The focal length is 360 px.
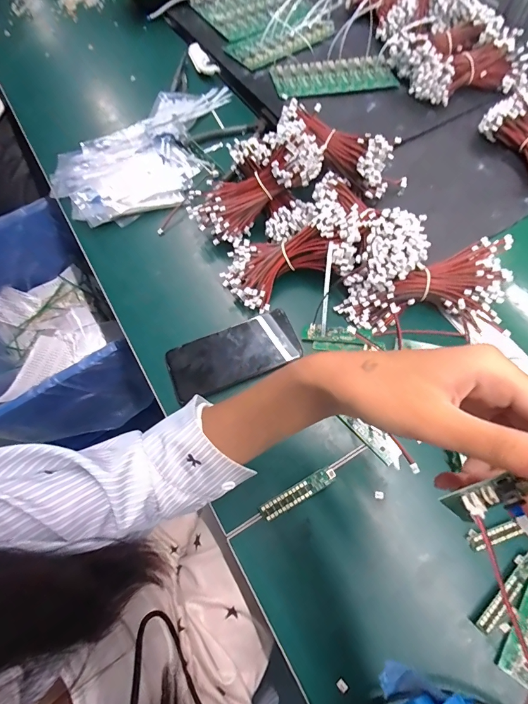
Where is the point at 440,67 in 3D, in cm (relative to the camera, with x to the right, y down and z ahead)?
(25.8, -41.6, 51.9)

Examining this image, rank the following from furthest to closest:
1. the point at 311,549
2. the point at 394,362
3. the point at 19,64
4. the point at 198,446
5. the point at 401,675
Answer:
the point at 19,64
the point at 311,549
the point at 198,446
the point at 401,675
the point at 394,362

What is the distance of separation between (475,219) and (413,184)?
95mm

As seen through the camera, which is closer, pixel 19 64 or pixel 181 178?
pixel 181 178

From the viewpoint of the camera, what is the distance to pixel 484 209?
48.2 cm

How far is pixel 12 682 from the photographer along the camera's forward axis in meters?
0.168

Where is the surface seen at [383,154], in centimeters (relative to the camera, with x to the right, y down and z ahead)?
(15.1, -24.8, 44.7)

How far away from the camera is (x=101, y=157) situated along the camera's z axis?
0.541 m

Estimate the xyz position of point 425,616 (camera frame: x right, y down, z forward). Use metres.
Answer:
(0.145, 0.237, 0.319)

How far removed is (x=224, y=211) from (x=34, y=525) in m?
0.381

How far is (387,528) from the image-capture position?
35.5cm

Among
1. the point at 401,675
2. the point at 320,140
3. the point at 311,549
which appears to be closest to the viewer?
the point at 401,675

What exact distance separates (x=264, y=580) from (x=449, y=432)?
0.287 metres

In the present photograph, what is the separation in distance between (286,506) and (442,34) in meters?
0.719

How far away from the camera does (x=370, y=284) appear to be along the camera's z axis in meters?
0.417

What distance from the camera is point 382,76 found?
57.2 centimetres

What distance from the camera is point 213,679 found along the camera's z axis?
0.403m

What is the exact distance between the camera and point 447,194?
1.624ft

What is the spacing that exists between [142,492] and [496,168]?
61.4 centimetres

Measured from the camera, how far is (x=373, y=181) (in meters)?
0.456

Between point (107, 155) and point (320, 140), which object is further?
point (107, 155)

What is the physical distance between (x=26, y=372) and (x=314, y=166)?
642 mm

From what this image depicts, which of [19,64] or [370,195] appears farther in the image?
[19,64]
